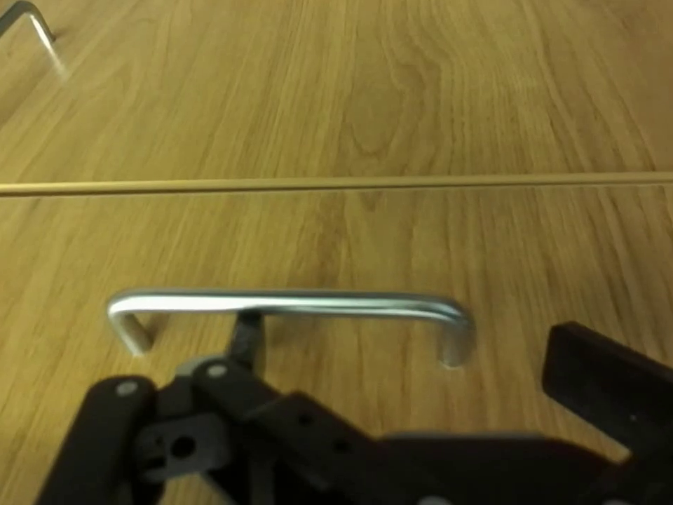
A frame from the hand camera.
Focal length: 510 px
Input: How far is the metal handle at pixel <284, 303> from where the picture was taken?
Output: The metal handle at pixel <284, 303> lies at roughly 143 millimetres from the camera.
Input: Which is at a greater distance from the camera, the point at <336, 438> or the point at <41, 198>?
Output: In this photo, of the point at <336, 438> and the point at <41, 198>, the more distant one is the point at <41, 198>.
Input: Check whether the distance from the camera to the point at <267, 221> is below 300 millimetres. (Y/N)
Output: Y.
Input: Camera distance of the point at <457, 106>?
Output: The distance between the lens and the point at <457, 106> is 251 millimetres.
